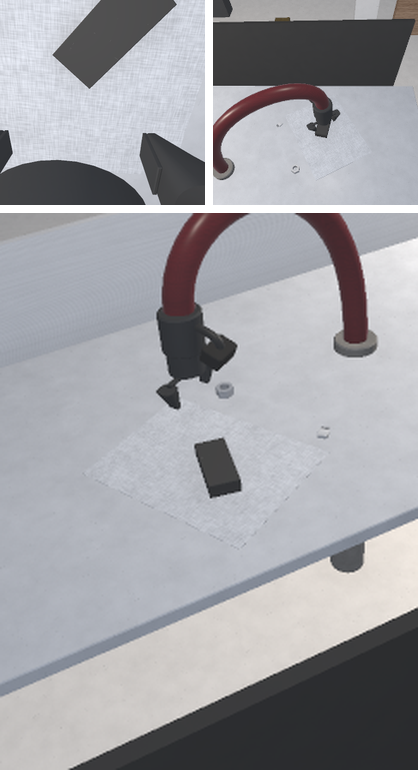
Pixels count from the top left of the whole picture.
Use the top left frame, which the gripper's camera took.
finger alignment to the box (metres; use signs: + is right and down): [0.031, -0.063]
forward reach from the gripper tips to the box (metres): 0.102
